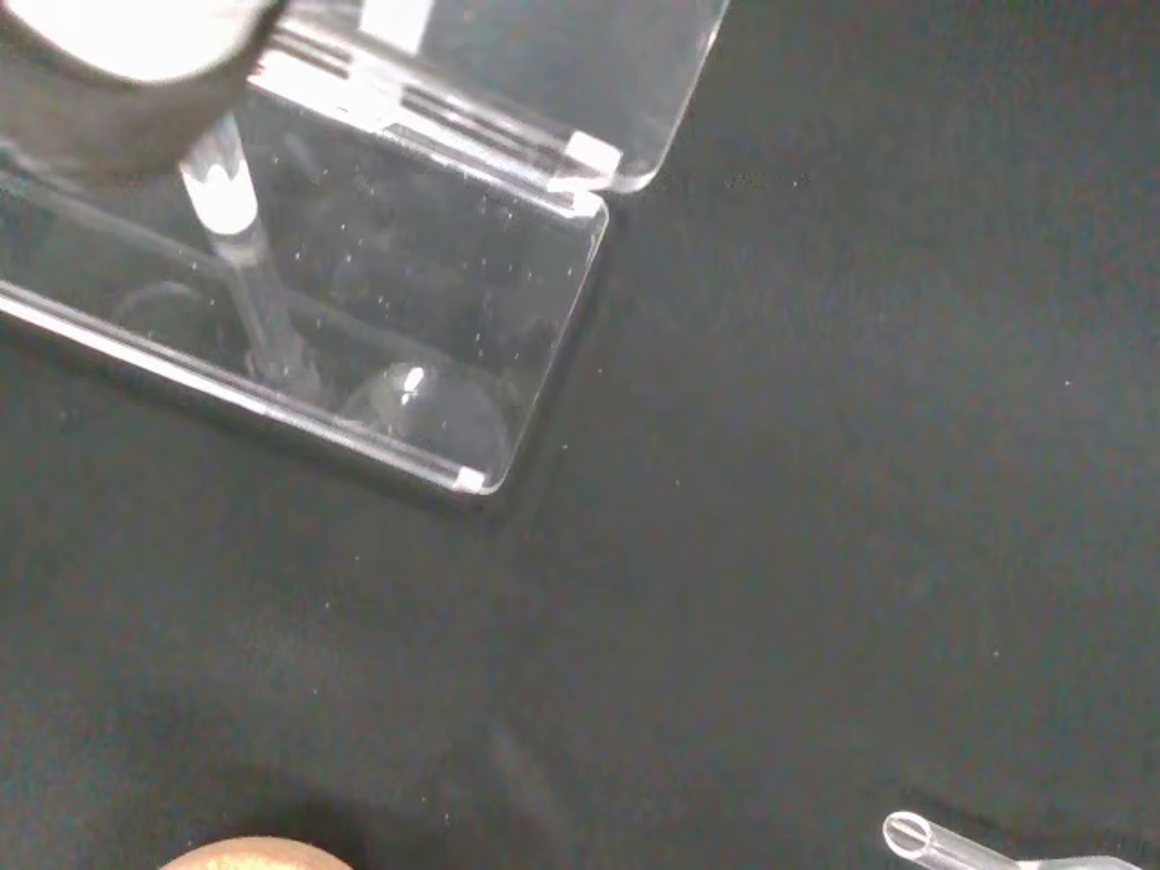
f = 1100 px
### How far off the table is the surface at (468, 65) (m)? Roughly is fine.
0.18

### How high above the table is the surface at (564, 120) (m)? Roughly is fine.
0.18

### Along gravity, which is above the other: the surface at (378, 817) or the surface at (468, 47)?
surface at (468, 47)

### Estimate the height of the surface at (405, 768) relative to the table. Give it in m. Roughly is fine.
0.00

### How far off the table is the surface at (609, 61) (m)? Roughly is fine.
0.18

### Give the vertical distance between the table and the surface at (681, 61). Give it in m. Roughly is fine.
0.18

